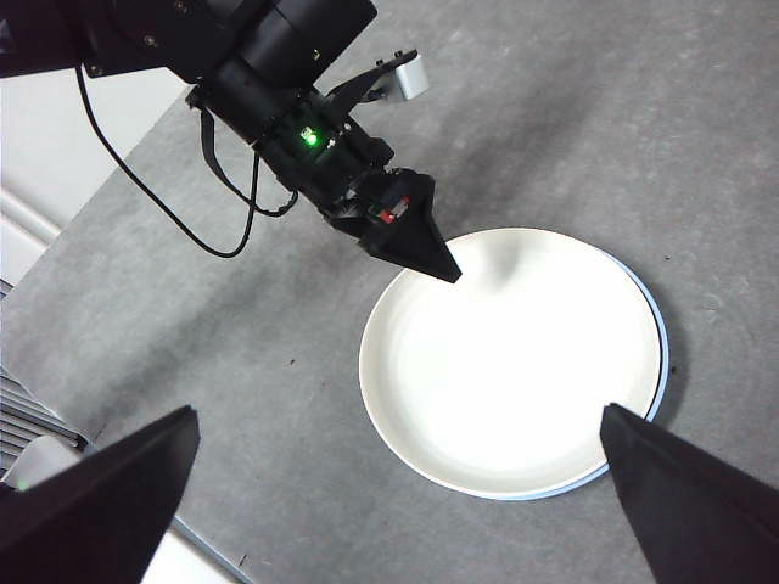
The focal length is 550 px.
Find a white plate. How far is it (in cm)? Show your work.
Location: (511, 366)
Endpoints: (359, 364), (667, 364)
Size in the image = 667 − 359 = 308 px
True size ≈ 21.3 cm
Distance = focal length × true size ÷ size in the image = 550 × 21.3 ÷ 308 = 38.0 cm
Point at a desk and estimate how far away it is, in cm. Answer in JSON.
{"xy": [609, 122], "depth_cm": 48.8}
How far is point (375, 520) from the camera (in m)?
0.382
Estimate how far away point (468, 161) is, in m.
0.532
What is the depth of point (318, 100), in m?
0.313
